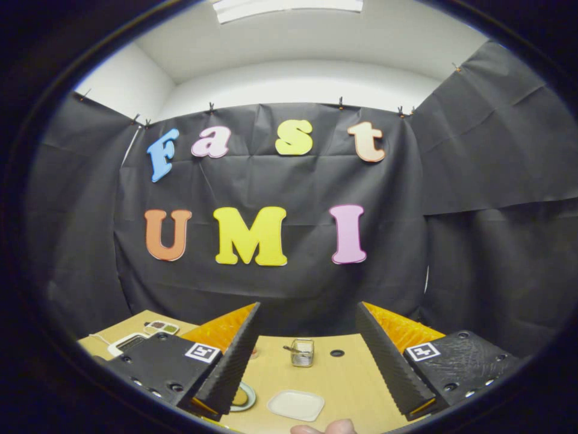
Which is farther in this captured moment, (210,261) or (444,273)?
(210,261)

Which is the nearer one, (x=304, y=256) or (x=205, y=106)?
(x=304, y=256)

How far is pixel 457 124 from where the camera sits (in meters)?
0.489

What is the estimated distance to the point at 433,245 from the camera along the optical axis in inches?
28.61

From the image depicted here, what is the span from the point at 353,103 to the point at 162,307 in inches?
70.59

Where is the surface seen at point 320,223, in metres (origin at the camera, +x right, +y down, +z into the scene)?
(0.143, 0.037, 0.895)

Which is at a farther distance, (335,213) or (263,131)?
(263,131)

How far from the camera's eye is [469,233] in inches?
19.53

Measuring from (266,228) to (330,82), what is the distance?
115.2 centimetres

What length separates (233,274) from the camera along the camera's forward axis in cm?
88.6

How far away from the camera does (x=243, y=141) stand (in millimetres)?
968

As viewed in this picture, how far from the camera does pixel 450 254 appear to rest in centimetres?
60.0

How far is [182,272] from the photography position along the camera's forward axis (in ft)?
2.893

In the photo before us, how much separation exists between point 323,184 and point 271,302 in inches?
27.88

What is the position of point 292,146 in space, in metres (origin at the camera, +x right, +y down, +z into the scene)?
(0.012, -0.417, 0.939)

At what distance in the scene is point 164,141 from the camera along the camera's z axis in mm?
977

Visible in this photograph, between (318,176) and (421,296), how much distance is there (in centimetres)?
89.1
